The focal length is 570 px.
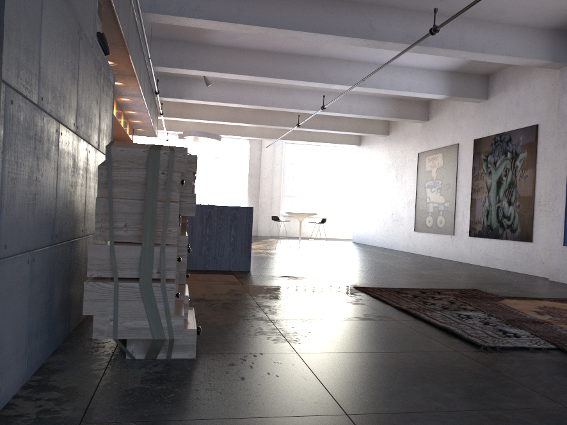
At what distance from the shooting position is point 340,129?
56.2 feet

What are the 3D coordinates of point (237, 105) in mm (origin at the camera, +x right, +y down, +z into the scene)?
(-1125, -2597, 13895)

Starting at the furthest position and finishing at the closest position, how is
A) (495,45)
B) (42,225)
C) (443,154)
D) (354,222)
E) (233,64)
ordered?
(354,222), (443,154), (233,64), (495,45), (42,225)

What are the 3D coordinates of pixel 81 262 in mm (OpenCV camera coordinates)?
(-1471, 370, 4204)

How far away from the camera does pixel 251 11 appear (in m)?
7.92

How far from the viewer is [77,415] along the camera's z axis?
7.75 feet

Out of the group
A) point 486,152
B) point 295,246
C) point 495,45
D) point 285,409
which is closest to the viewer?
point 285,409

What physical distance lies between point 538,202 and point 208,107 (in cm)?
980

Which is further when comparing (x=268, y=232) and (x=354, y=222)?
(x=268, y=232)

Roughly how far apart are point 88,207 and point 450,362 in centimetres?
287

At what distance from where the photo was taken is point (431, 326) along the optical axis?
15.2ft

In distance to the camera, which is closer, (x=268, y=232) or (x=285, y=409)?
(x=285, y=409)

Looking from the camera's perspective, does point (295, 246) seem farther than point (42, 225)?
Yes

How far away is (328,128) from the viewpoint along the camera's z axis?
17058 mm

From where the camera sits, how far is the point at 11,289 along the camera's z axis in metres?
2.48

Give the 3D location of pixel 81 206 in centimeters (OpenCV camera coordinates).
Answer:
(-143, -4, 410)

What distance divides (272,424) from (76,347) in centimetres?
169

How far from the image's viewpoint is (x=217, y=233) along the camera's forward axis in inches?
331

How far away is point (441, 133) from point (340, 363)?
11.4 m

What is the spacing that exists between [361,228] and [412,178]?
4547 millimetres

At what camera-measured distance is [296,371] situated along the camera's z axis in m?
3.12

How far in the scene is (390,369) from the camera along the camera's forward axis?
3244 millimetres

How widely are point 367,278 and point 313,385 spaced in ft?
17.4
